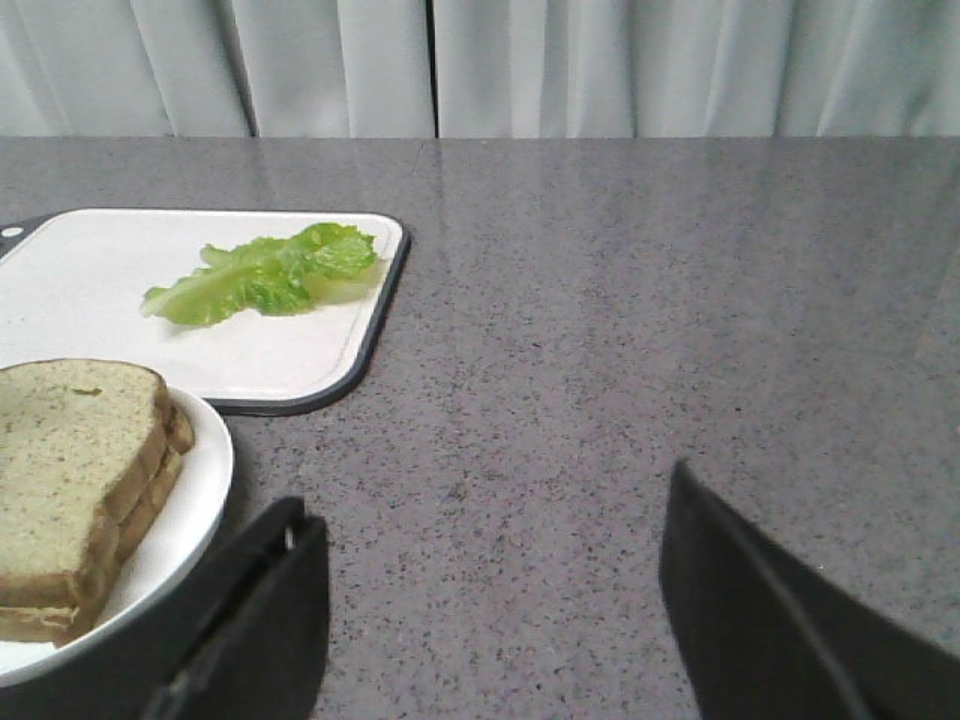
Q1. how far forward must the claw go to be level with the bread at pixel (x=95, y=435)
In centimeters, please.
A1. about 21.0 centimeters

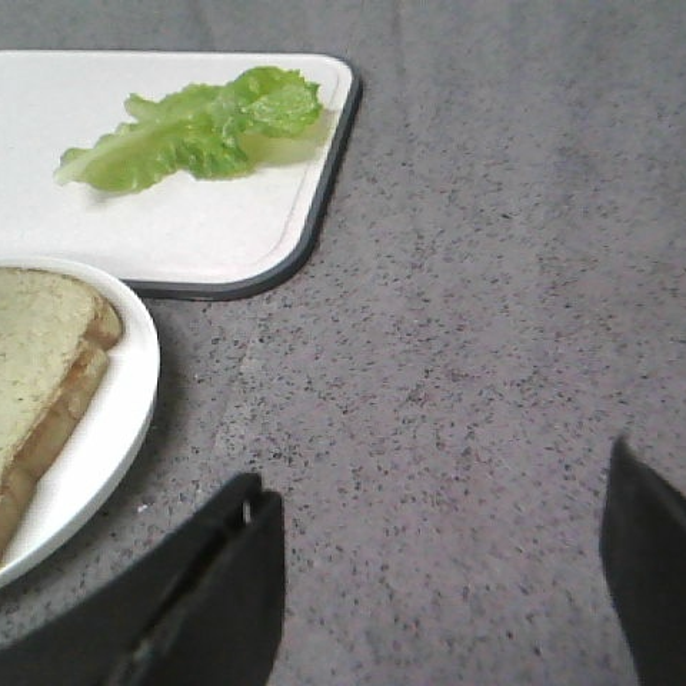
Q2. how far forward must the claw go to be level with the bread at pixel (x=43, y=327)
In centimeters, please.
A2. about 19.5 centimeters

